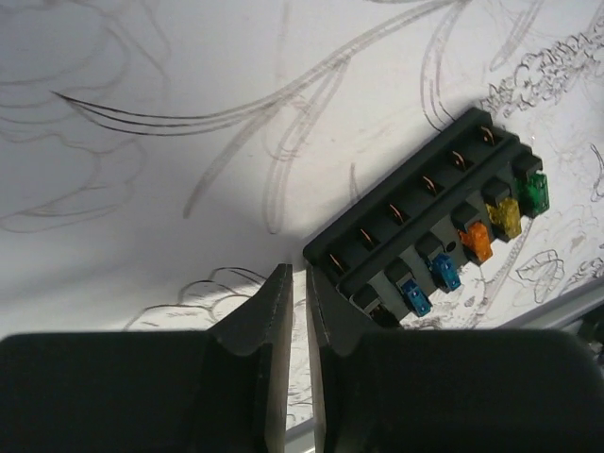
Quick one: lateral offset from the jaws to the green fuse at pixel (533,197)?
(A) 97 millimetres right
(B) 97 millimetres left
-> (A)
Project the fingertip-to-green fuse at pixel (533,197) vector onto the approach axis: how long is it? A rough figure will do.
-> 19 millimetres
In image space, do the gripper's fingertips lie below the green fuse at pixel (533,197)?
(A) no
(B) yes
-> (B)
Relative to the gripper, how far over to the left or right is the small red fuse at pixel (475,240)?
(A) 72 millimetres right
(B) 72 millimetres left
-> (A)
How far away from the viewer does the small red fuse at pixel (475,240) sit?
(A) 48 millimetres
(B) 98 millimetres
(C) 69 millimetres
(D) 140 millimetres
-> (D)
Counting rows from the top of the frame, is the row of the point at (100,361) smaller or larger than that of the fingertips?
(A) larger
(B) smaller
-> (A)
